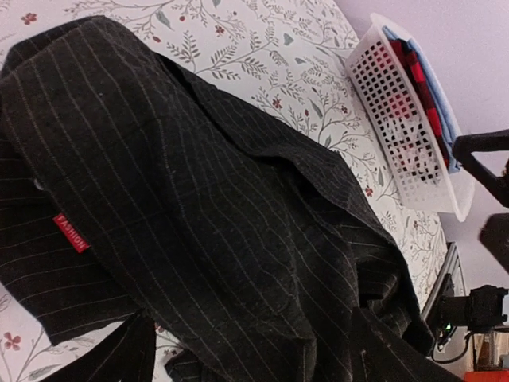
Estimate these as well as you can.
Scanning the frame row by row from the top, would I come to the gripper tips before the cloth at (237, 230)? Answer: No.
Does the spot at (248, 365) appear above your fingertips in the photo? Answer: No.
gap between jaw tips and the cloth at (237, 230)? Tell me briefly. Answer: About 0.051 m straight-line.
